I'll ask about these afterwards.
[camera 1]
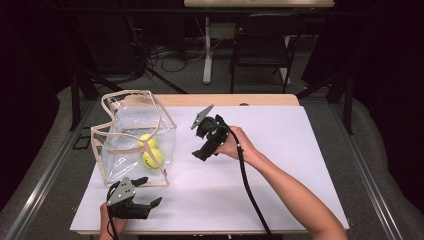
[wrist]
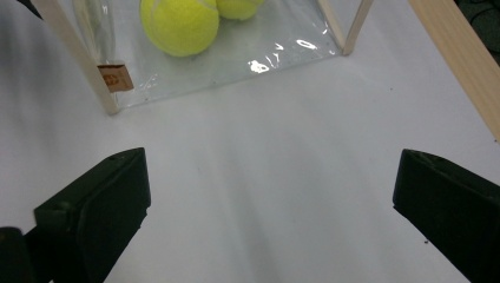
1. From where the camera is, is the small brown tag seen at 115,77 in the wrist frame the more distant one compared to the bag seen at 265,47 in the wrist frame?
No
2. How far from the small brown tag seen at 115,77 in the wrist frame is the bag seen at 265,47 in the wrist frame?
15.0 centimetres
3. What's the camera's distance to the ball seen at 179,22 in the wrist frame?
20.0 centimetres
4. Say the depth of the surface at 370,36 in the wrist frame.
29.1 centimetres
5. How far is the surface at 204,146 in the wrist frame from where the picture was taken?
22.6 centimetres
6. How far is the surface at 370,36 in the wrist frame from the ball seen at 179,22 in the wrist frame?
21.5 centimetres
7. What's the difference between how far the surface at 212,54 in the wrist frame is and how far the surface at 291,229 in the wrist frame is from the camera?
4.4 centimetres
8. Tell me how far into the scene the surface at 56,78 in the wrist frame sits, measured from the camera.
22.9 centimetres
